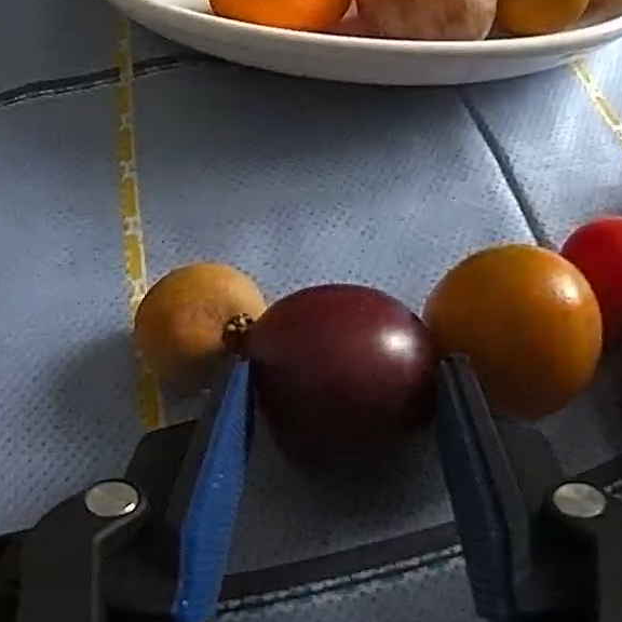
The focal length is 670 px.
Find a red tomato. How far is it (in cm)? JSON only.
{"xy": [620, 266], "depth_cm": 14.4}
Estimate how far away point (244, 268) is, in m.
0.17
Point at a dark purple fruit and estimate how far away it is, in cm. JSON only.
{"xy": [348, 372], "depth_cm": 11.3}
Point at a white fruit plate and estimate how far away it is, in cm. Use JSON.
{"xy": [364, 42], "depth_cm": 17.0}
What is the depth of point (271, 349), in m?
0.12
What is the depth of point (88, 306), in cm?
15.8
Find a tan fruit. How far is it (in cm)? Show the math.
Position in the image: (197, 312)
Opposite edges: (151, 371), (232, 267)
Size in the image = √((232 - 151)² + (371 - 267)²) = 132 px
True size ≈ 2.9 cm
Depth = focal length · true size / size in the image = 670 · 2.9 / 132 = 14.7 cm
